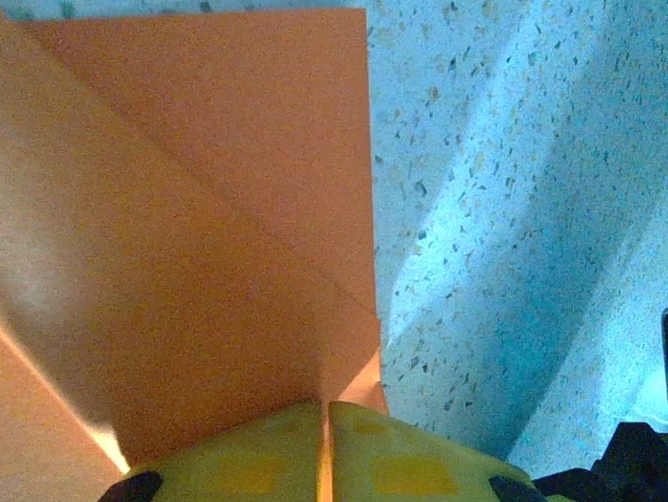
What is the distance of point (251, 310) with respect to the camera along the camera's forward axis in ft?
0.25

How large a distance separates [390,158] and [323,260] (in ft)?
0.08

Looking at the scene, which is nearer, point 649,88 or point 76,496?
point 76,496

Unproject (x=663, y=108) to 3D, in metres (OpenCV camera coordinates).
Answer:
(0.145, -0.063, 0.210)

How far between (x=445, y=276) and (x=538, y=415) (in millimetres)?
105

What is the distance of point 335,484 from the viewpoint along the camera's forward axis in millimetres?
61

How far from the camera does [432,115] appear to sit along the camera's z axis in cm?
9.9

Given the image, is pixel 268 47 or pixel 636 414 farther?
pixel 636 414

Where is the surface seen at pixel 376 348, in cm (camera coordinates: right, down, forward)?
(0.9, 2.1, 10.0)

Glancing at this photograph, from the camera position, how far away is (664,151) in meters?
0.23

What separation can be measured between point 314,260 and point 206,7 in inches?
1.66

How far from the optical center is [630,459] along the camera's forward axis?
0.14 metres

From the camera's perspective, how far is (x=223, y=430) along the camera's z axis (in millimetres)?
77

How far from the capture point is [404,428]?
0.08 m

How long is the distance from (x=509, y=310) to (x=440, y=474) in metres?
0.09

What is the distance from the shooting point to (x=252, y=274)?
0.243 feet

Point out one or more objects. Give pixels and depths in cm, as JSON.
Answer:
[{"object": "sheet", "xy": [197, 243], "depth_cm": 6.6}]

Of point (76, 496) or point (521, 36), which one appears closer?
point (76, 496)
